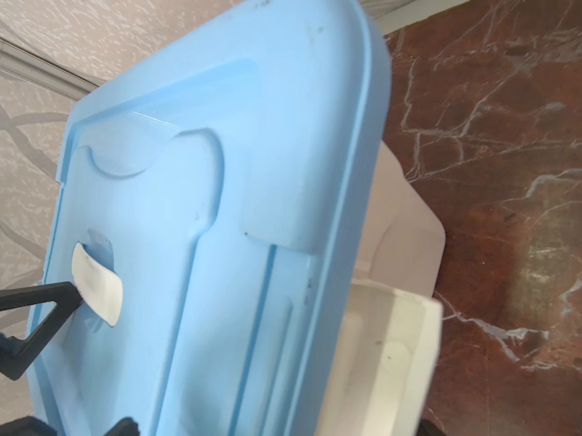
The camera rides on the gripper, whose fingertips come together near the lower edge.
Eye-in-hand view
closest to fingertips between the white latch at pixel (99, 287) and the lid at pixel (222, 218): lid
